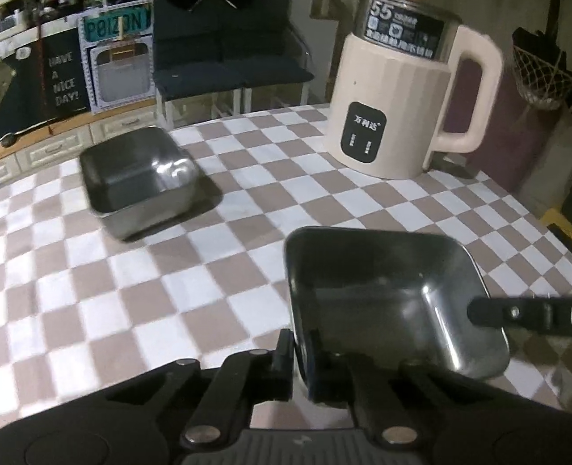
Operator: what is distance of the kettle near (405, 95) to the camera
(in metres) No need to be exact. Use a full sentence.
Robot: In camera coordinates, the kettle near (405, 95) has a depth of 0.32 m.
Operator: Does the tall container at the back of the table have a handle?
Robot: Yes, the tall container has a handle on its side.
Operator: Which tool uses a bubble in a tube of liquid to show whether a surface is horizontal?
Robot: A spirit level uses a bubble to show whether a surface is horizontal.
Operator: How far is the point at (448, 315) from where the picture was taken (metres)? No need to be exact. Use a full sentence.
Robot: The estimated depth of the point at (448, 315) from the camera is 0.20 m.
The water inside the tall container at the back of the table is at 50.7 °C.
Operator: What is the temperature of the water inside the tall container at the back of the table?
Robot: The water is at 50.7 °C.
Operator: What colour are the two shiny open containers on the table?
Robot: Dark silvery grey
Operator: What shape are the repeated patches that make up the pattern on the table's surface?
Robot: The patches are squares.
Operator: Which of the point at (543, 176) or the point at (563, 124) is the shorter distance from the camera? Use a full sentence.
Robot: Between the point at (543, 176) and the point at (563, 124), the one that comes first in depth is the point at (563, 124).
